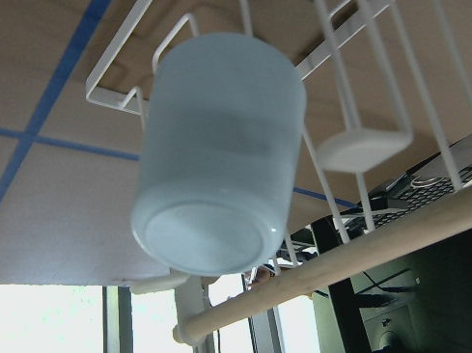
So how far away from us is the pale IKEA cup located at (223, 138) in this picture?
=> 15.6 centimetres, roughly.
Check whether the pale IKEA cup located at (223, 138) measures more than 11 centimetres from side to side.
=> Nope.
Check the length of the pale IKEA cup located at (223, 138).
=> Around 9.9 centimetres, longest side.
